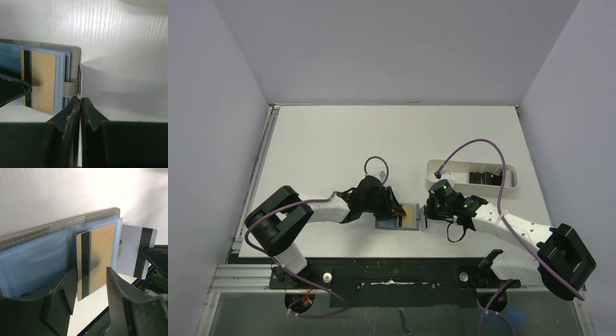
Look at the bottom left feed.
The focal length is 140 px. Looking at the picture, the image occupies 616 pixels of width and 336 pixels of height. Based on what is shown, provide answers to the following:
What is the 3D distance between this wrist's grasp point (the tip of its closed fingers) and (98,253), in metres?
0.019

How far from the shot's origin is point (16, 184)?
3.59 inches

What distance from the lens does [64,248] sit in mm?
130

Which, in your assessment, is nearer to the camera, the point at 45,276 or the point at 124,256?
the point at 45,276

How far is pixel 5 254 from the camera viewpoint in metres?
0.095

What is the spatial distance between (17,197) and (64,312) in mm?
83

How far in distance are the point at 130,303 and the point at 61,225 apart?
99 millimetres

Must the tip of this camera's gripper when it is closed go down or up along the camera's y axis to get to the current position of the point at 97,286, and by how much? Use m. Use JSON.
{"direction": "down", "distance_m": 0.029}

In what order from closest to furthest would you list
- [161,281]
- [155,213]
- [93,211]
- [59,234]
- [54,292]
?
[54,292], [59,234], [93,211], [155,213], [161,281]

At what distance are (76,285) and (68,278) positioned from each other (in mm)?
43

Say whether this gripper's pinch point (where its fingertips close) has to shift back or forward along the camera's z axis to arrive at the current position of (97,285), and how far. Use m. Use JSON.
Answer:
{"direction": "forward", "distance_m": 0.030}

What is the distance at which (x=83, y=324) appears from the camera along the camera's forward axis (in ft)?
0.747

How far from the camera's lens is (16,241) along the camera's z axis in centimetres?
10.4

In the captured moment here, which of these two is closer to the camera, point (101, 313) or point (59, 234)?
point (59, 234)

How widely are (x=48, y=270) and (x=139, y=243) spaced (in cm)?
12.5

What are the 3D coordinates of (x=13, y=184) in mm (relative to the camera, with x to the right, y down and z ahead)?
(-44, -43, 90)

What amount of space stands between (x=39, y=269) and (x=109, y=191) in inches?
4.31

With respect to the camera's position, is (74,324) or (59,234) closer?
(59,234)

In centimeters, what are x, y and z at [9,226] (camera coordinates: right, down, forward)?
(-5.1, -1.7, 9.7)

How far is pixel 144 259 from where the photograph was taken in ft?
0.618

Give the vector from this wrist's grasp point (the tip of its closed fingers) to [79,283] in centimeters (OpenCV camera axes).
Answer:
(-1.2, 1.8, 0.5)

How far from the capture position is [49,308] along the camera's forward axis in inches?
2.59

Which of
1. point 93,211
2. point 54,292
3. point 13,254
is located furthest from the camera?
point 93,211

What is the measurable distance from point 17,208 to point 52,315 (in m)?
0.073

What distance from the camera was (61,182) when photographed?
4.31 inches

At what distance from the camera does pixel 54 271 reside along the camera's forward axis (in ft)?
0.431

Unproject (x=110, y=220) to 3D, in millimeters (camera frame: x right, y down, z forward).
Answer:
(30, -36, 154)
